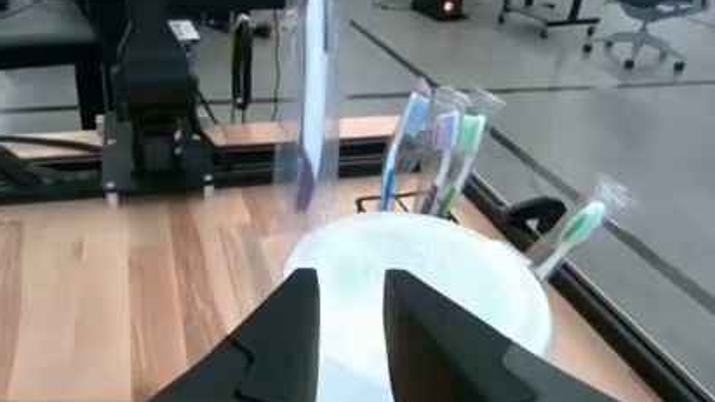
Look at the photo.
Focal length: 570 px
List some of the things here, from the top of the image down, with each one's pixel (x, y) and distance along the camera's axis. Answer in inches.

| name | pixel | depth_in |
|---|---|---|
| wrapped toothbrush | [447, 108] | 16.5 |
| wrapped toothbrush | [472, 131] | 16.6 |
| wrapped toothbrush | [402, 155] | 18.2 |
| wrapped toothbrush | [608, 197] | 12.4 |

